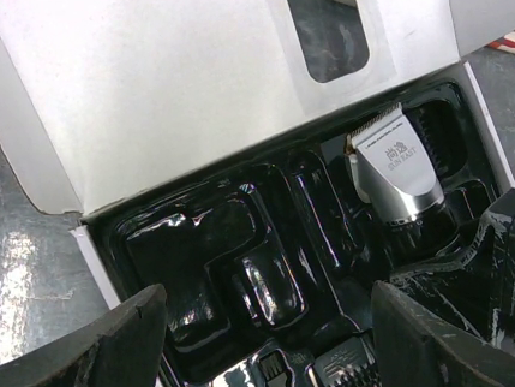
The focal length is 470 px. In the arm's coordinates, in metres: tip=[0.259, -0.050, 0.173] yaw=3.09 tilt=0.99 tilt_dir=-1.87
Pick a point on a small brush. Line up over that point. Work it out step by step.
Small brush: at (273, 367)
Spot straight below the gripper: (183, 279)
Offset right in the image ≈ 0.046 m
Offset up in the image ≈ -0.050 m
Image right, in the arm's axes = (cos(yaw), sin(yaw)) = (cos(3.09), sin(3.09)) = (-0.999, 0.052)
Image up, in the arm's axes = (-sin(yaw), cos(yaw)) = (-0.052, -0.999)
Move = offset right × image right + offset up × image up = 0.046 × (-0.999, 0.052) + (-0.050) × (-0.052, -0.999) = (-0.043, 0.052) m
Goal = tip + move = (0.259, -0.050) + (-0.043, 0.052) = (0.216, 0.002) m
Distance to move = √((-0.043)² + 0.052²) = 0.067 m
Already lined up (within 0.02 m)? 0.067 ≥ 0.02, so no
